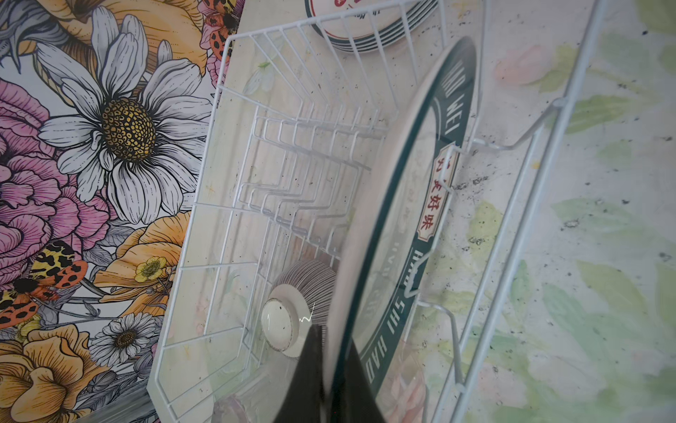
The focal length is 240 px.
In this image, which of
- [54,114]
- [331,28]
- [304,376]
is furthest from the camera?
[54,114]

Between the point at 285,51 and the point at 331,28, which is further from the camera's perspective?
the point at 285,51

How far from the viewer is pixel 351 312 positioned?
0.219ft

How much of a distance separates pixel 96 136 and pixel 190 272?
11.27 inches

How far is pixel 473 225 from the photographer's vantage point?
0.232m

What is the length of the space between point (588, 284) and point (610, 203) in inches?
2.41

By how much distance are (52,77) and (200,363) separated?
0.507m

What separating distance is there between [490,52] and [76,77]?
554 mm

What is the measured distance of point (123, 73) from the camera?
392mm

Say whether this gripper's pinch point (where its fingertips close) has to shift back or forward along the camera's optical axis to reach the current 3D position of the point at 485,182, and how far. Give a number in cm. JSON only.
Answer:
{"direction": "forward", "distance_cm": 13.5}

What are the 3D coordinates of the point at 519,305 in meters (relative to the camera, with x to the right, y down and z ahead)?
(0.168, 0.084, 0.209)

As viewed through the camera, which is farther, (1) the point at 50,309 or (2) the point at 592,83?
(1) the point at 50,309

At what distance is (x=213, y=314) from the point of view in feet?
1.515

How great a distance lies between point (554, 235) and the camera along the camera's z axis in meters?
0.200

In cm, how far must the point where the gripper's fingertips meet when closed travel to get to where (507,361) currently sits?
21.4

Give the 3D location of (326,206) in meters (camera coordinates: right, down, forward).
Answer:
(-0.004, 0.003, 0.330)

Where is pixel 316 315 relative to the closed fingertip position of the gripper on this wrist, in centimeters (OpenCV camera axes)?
(-1.3, 5.6, 15.0)

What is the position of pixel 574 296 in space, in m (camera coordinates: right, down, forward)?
(0.197, 0.070, 0.191)

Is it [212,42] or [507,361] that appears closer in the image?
[507,361]

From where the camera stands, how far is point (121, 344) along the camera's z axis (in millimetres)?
549

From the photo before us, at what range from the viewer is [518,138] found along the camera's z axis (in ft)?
0.713

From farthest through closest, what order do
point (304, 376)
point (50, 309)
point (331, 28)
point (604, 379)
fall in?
1. point (50, 309)
2. point (331, 28)
3. point (604, 379)
4. point (304, 376)

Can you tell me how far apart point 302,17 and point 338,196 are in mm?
280

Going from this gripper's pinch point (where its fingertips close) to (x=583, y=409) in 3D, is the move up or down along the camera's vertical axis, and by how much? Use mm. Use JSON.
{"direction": "down", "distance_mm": 98}

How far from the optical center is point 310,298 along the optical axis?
25.1 cm

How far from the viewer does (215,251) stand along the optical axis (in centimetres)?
47.1

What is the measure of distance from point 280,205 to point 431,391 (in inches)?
11.31
